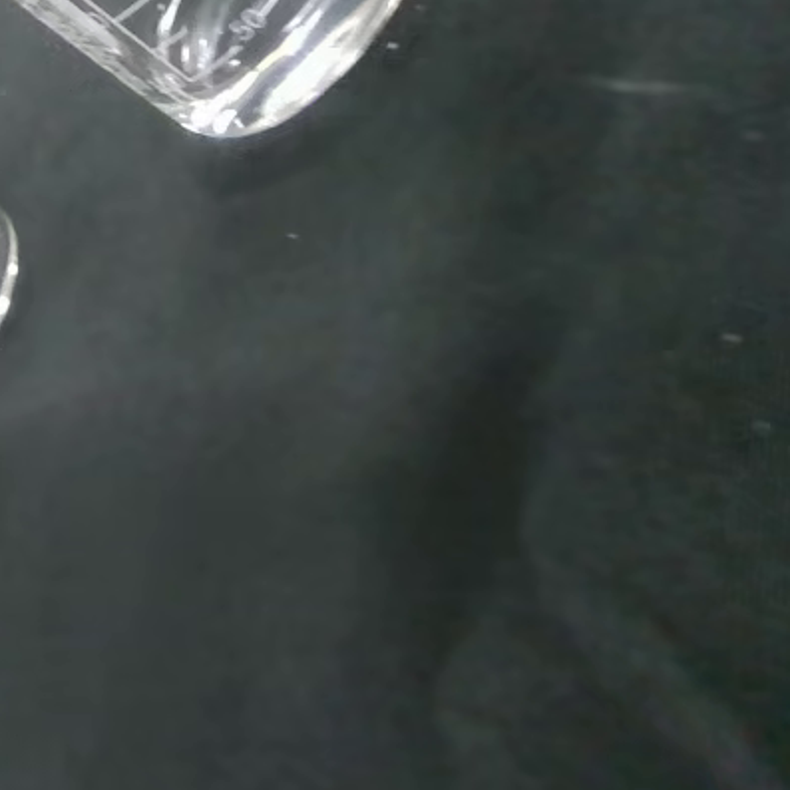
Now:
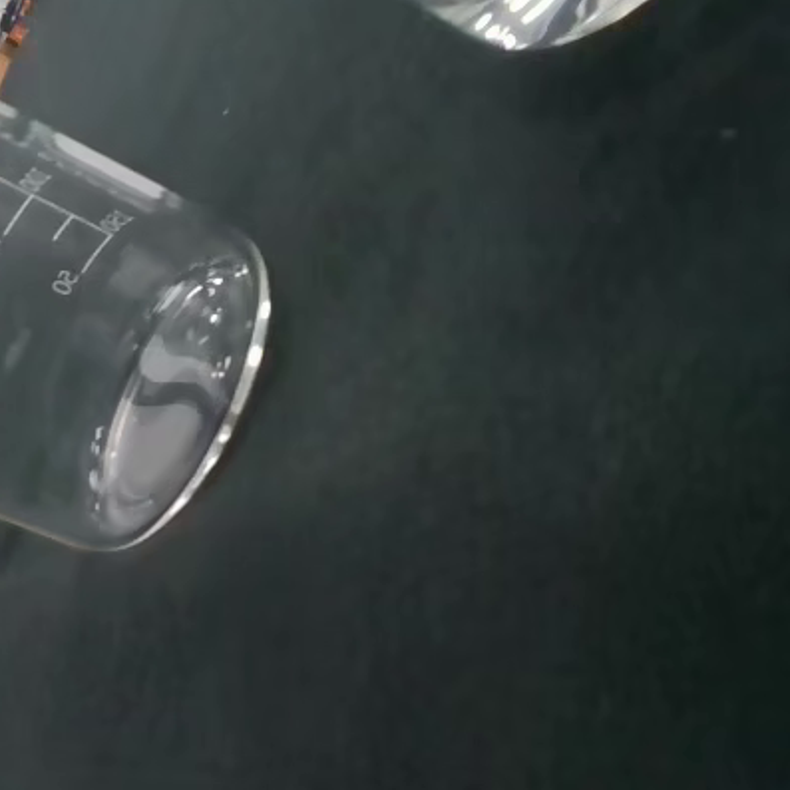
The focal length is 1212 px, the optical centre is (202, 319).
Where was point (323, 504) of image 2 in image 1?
[37, 426]
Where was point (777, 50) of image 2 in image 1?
[348, 172]
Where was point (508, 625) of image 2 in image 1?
[137, 521]
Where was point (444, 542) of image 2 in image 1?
[110, 463]
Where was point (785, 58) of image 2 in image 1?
[351, 179]
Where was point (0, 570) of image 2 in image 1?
out of view
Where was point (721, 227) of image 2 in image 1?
[296, 284]
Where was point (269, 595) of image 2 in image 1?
out of view
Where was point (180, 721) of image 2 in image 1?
out of view
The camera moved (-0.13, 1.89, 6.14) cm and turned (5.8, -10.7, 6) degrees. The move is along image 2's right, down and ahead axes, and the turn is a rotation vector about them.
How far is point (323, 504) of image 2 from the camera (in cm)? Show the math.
In image 1: (37, 426)
Lens distortion: small
Corrected for the turn = (37, 426) rotated by (-5.8, 10.7, -6) degrees = (282, 555)
Disparity in y = 555 - 504 = 51 px
Pixels from centre = 555 - 319 = 236 px
Depth = (focal length × move down - pixels from centre × move ahead) / disparity = (1212 × 1.89 - 236 × 6.14) / 51 = (2290.68 - 1449.04) / 51 = 841.64 / 51 = 16.5 cm
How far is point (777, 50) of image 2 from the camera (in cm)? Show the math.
In image 1: (348, 172)
Lens distortion: too large to triangulate
Estimated depth ≈ 12.3 cm
